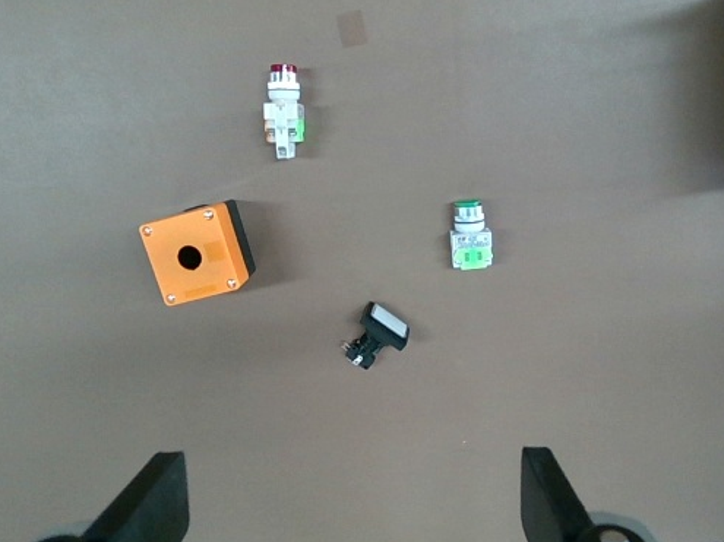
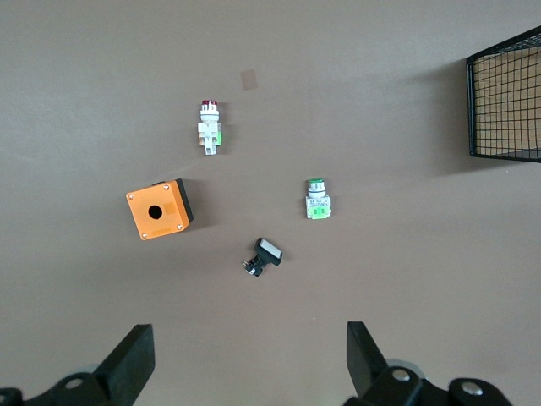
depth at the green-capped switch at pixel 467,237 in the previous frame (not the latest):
53cm
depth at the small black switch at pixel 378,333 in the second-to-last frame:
55cm
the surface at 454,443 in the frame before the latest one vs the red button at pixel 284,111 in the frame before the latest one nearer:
the red button at pixel 284,111 in the frame before the latest one
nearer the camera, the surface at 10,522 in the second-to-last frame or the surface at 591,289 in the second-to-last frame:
the surface at 591,289 in the second-to-last frame
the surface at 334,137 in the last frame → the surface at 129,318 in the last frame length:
50cm
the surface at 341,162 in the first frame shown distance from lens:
54cm
